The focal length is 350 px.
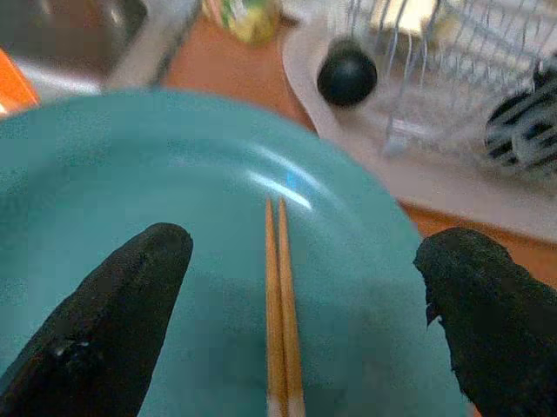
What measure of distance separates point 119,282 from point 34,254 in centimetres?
10.0

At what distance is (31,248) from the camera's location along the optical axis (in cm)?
14.3

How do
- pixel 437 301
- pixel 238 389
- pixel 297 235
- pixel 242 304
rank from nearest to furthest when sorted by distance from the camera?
pixel 437 301, pixel 238 389, pixel 242 304, pixel 297 235

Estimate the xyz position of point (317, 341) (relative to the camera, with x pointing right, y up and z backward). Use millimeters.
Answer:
(17, -59, -152)

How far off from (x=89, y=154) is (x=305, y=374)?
144mm

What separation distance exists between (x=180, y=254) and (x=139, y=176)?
0.330 feet

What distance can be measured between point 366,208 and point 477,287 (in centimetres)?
11.7

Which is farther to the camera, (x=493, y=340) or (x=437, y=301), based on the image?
(x=437, y=301)

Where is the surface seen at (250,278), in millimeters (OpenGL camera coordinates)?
(-13, -34, -166)

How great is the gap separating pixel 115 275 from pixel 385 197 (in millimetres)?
155

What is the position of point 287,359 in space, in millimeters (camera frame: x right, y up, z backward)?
(4, -63, -143)

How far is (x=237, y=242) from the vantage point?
177mm

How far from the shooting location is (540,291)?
0.07 meters

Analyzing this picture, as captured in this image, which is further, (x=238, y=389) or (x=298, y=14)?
(x=298, y=14)

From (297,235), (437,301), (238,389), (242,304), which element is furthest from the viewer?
(297,235)

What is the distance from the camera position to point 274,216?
0.19 metres

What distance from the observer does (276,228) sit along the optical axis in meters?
0.19

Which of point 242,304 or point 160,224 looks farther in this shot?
point 242,304

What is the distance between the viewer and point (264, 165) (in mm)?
204

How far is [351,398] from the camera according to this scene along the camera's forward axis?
0.448ft

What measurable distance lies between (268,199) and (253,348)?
84 mm

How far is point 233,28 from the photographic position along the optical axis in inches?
13.70

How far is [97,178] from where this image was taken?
0.17 m
